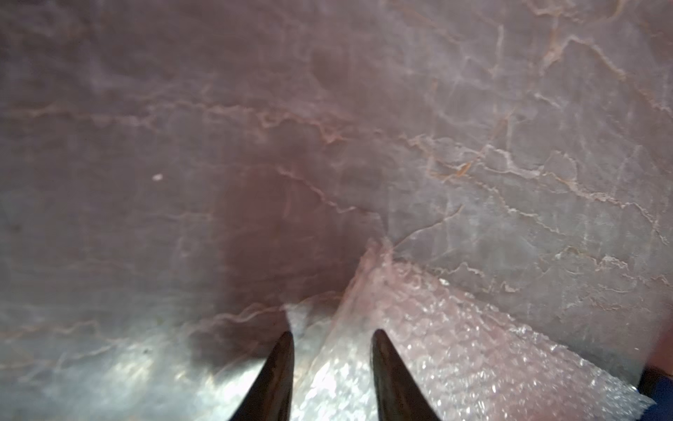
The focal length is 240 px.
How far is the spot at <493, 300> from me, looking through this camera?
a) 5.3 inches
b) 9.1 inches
a

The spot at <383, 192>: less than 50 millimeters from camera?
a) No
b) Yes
a

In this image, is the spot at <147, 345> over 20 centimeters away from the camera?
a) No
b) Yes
a

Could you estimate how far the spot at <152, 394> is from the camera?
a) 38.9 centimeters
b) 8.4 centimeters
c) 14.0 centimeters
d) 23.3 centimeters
b

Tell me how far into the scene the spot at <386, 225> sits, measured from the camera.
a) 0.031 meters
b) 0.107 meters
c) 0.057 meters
b

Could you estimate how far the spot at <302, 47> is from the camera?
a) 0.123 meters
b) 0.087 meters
b

